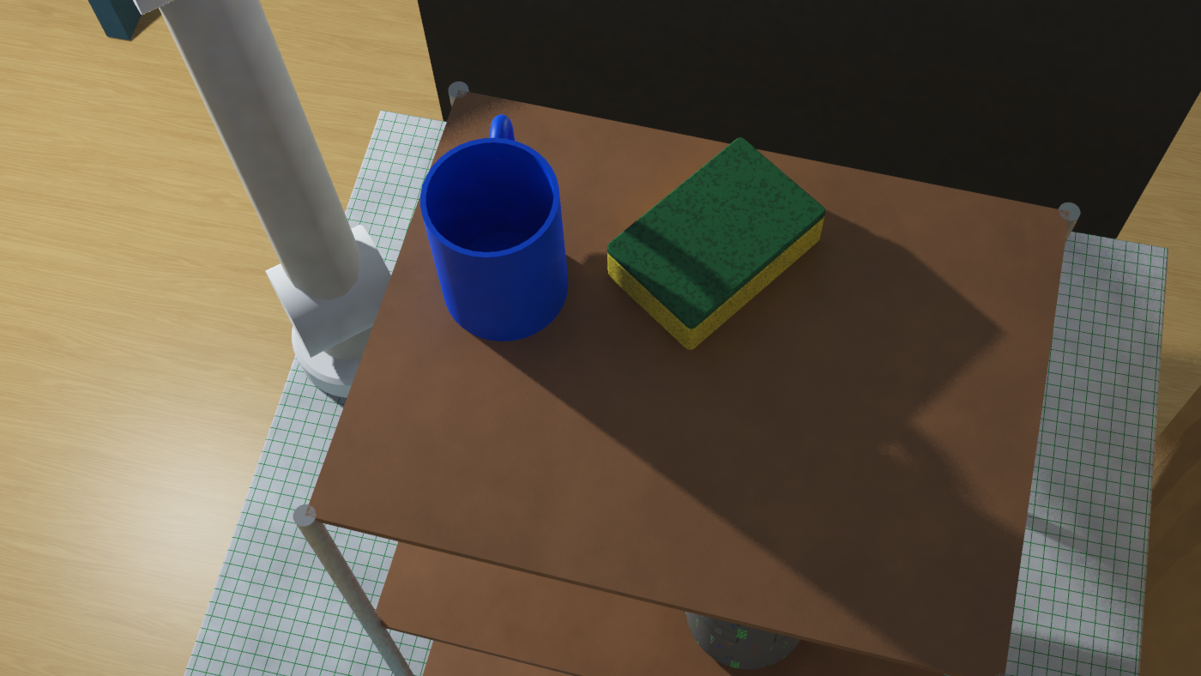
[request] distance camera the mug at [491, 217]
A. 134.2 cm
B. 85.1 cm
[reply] B. 85.1 cm
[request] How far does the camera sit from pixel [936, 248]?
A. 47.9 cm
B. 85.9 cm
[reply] B. 85.9 cm
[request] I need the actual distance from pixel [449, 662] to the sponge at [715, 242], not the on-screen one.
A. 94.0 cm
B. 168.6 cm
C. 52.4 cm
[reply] C. 52.4 cm
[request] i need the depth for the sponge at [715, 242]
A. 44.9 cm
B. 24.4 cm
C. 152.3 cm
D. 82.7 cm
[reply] D. 82.7 cm
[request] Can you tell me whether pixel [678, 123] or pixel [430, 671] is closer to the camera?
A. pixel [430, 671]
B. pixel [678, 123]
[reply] A. pixel [430, 671]
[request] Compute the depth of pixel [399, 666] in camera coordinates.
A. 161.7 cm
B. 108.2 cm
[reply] B. 108.2 cm
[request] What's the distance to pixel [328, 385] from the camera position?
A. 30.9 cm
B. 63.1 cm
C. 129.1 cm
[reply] C. 129.1 cm
